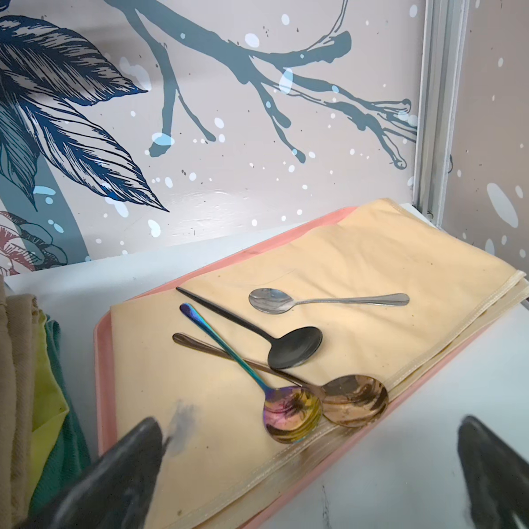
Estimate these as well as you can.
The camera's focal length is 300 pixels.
Question: Does aligning the hand with the dark fabric near (x=67, y=461) involve moving right? (yes/no)
Answer: No

Question: How far ahead of the fingertips, in the direction they point, is the peach cloth near (x=381, y=252)? Answer in centimetres. Leave out the unit.
Answer: 27

Question: The peach cloth near (x=381, y=252) on the left side of the tool? (yes/no)
Answer: No

Question: which way in the cam pic up or down so the jaws face the dark fabric near (x=67, y=461)
Answer: down

Question: Let me know the depth of the dark fabric near (x=67, y=461). Answer in centimetres. Leave out the unit.
Answer: 19

